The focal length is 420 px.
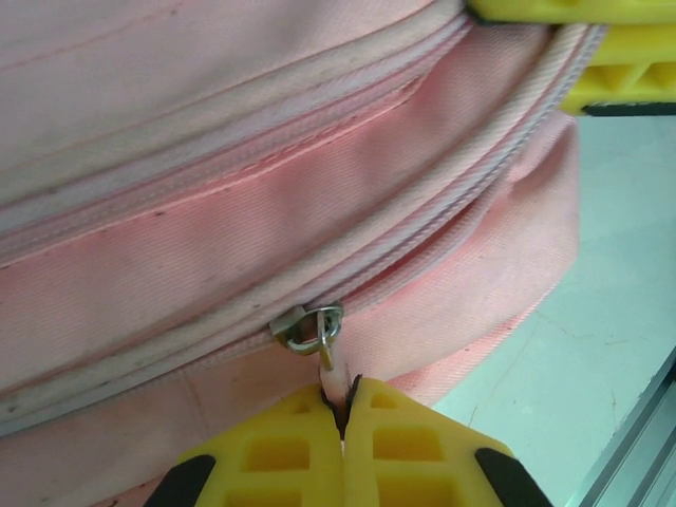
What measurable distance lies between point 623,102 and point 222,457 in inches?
4.23

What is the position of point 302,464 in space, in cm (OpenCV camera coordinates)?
(-0.6, 3.5, 6.9)

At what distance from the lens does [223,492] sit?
0.178 feet

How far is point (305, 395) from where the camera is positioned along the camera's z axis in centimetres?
8.4

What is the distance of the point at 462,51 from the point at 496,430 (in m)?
0.226

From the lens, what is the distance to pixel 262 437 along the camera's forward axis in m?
0.070

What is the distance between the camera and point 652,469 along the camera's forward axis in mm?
282

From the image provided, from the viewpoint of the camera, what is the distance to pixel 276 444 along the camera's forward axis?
0.071 meters

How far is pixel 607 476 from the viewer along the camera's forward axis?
10.55 inches

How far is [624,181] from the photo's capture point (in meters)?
0.335

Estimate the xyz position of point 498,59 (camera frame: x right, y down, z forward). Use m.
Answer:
(0.031, -0.038, 0.080)

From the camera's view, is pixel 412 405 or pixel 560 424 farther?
pixel 560 424

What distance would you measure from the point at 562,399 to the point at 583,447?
0.109 ft

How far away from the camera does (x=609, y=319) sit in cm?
29.7

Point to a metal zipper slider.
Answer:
[310,327]

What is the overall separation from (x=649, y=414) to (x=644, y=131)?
0.234 meters
